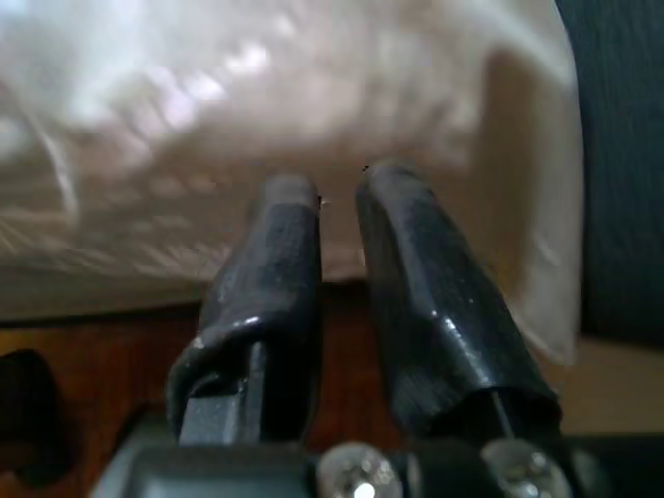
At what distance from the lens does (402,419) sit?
70 millimetres

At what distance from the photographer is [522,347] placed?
6.8 centimetres

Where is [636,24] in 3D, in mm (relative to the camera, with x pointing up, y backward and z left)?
(81, -154, -112)

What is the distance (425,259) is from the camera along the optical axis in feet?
0.209

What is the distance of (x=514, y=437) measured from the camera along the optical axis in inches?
2.59

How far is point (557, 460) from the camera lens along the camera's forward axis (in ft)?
0.182

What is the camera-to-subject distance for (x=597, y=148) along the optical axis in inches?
6.70

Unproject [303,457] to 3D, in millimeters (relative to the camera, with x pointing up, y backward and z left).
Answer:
(-27, -54, 4)

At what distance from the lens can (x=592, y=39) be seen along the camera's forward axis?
0.163 m

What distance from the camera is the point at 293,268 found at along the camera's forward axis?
6.3 cm

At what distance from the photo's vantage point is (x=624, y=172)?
16.8 cm

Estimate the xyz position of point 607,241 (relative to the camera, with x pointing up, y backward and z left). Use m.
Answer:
(0.001, -0.177, -0.117)

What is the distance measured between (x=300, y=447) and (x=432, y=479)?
0.70 inches
